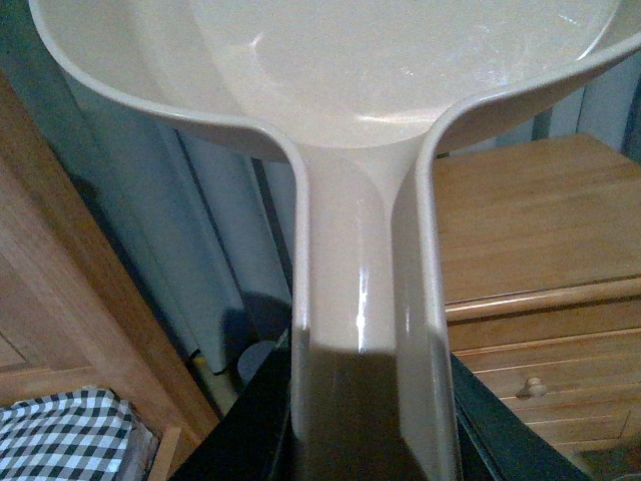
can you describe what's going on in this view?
a big glossy cream object with a narrow middle that flares out at the top fills the center of the view, with dark shapes around its lower end. behind it there's wooden furniture on both sides, including a drawer with a round knob on the right, and a blue-grey backdrop with vertical folds or panels. a black-and-white checked fabric sits in the bottom left corner.
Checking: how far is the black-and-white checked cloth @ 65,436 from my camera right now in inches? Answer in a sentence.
The black-and-white checked cloth @ 65,436 appears at a camera distance of 18.2 inches.
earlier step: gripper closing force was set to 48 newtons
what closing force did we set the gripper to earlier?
48 newtons
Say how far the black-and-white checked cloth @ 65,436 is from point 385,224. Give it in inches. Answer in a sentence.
From the black-and-white checked cloth @ 65,436 to point 385,224 it is 20.9 inches.
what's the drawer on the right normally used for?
storing things
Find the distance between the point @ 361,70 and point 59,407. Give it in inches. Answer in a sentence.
A string stretched from the point @ 361,70 to point 59,407 would measure 21.8 inches.
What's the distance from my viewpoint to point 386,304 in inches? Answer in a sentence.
The distance from the camera to point 386,304 comes out to 3.5 inches.
